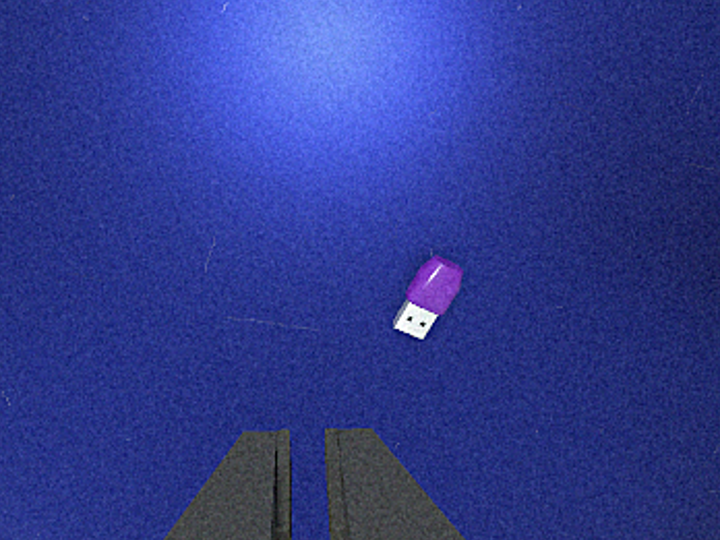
**Question:** Pixel (x=586, y=52) or pixel (x=522, y=524): which one is nearer the camera?
**Answer:** pixel (x=586, y=52)

**Question:** How much distance separates the camera from the plug at (x=429, y=296), in inches?
**Answer:** 9.1

**Question:** need distance the plug at (x=429, y=296) to pixel (x=203, y=263)
Use inches.
**Answer:** 3.1

**Question:** what is distance between pixel (x=613, y=267) and pixel (x=586, y=52)
Use inches.
**Answer:** 3.2

